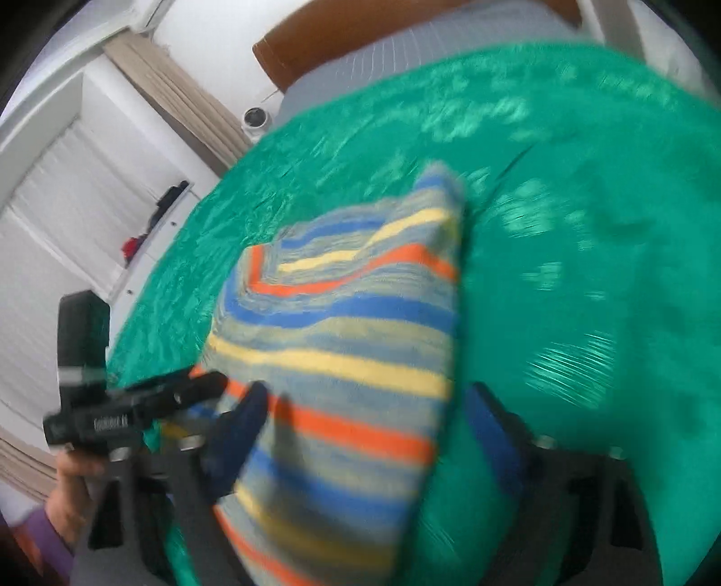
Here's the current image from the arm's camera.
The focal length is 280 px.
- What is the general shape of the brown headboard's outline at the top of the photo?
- The visible part of the headboard is a long, broad band that runs at a slant.
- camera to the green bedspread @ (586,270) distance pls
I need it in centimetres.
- 9.9 centimeters
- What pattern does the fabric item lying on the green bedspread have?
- Multicoloured stripes
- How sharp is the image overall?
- The image is rather soft and blurry overall.
